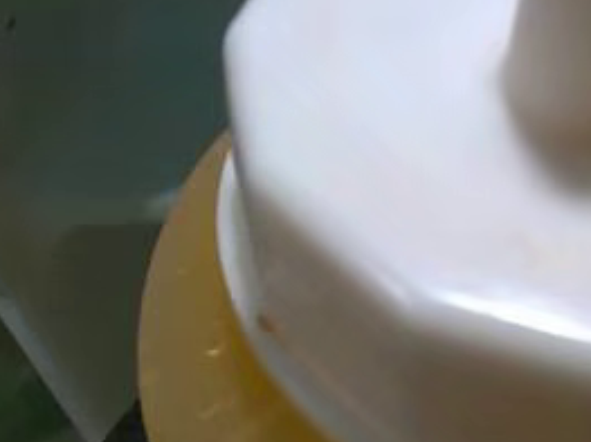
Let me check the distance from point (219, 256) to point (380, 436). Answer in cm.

1.8 cm

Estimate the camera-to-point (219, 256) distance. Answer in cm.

6.3 cm

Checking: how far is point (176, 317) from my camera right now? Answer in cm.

6.4 cm

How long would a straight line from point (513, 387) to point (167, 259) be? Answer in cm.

2.9 cm

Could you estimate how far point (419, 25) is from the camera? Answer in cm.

5.7 cm

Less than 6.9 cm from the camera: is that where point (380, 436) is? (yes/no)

yes

